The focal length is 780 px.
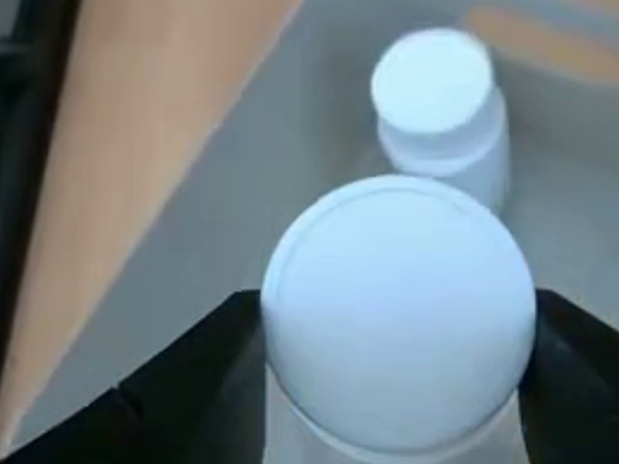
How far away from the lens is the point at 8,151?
0.34m

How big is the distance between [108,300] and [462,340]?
0.461 ft

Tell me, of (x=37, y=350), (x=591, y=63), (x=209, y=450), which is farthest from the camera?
(x=37, y=350)

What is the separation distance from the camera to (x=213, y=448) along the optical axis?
2.51 inches

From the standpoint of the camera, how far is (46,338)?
0.31 meters

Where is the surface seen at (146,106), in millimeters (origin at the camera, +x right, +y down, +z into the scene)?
(-72, -56, 342)

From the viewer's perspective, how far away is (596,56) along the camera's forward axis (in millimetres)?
217

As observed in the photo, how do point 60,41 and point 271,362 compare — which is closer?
point 271,362

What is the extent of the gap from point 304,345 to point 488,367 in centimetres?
2.2

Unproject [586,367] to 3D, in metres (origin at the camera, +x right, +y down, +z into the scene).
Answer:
(0.029, 0.014, 0.081)

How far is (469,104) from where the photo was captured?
210mm

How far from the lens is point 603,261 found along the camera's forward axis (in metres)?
0.25

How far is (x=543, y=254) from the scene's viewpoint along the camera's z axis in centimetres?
26.0

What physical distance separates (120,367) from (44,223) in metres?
0.13

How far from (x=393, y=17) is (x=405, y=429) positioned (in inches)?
7.00

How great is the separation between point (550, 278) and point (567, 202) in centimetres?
2.8

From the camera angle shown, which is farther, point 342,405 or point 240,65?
point 240,65

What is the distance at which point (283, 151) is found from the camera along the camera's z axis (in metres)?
0.25

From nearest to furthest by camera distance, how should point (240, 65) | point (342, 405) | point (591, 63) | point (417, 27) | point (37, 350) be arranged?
point (342, 405), point (591, 63), point (417, 27), point (37, 350), point (240, 65)

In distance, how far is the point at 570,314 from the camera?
96mm

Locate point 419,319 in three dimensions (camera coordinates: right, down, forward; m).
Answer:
(0.013, 0.010, 0.094)

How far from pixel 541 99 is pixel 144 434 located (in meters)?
0.21

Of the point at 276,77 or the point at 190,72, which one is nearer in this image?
the point at 276,77
